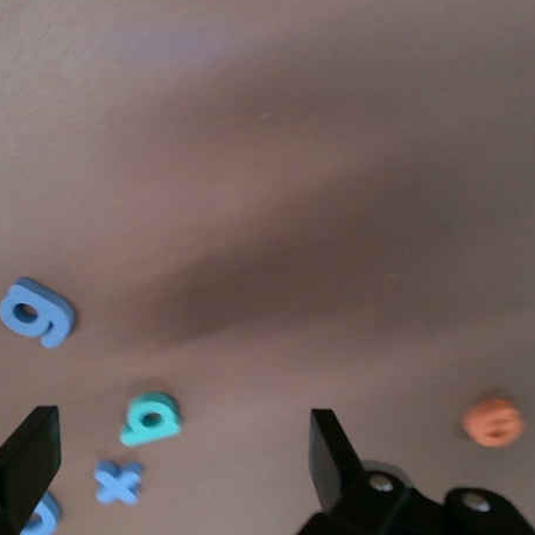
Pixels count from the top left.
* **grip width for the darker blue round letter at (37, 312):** 34 mm
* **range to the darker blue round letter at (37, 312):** 209 mm
